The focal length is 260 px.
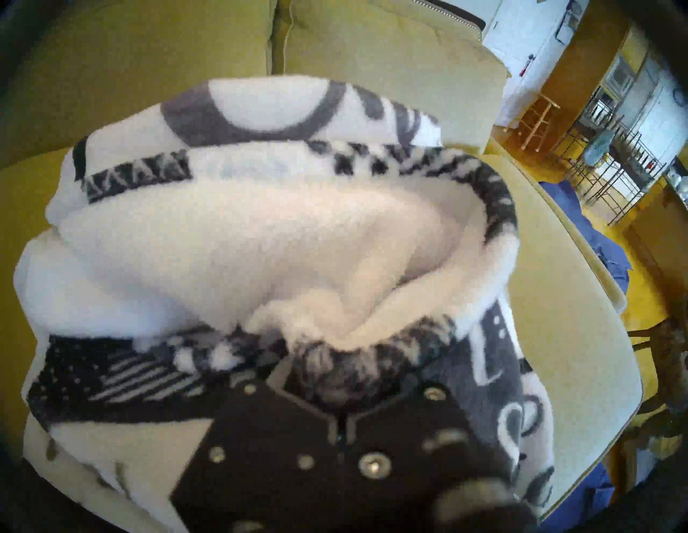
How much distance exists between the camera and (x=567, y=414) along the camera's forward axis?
0.837ft

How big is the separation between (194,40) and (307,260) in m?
0.503

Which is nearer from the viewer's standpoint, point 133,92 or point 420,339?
point 420,339

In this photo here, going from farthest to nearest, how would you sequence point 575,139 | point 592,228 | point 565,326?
1. point 575,139
2. point 592,228
3. point 565,326

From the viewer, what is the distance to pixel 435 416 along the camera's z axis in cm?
6.6

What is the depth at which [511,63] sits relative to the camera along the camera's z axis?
7.268 feet

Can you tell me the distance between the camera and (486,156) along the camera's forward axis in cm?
60.5

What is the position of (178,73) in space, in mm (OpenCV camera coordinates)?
(-278, -325, 365)

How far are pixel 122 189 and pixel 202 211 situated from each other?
0.039 m

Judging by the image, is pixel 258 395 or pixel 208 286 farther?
pixel 208 286

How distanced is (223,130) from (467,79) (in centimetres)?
69.8

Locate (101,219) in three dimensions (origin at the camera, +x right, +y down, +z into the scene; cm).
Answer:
(-10.3, -2.1, 9.4)

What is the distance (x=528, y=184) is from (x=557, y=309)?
364 millimetres

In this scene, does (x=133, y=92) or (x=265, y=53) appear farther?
(x=265, y=53)

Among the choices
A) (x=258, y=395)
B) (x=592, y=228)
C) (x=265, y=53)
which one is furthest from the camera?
(x=592, y=228)

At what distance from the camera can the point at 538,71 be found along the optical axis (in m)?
2.339

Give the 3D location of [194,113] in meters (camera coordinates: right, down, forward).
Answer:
(-0.063, -0.065, 0.098)

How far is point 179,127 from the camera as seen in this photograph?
0.098m

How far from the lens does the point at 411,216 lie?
11.5cm

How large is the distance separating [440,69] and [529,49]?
9.659 ft

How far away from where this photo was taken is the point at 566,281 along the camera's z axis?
389 mm

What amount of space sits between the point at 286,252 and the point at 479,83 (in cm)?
75.6

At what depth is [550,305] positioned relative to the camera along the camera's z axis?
345 mm
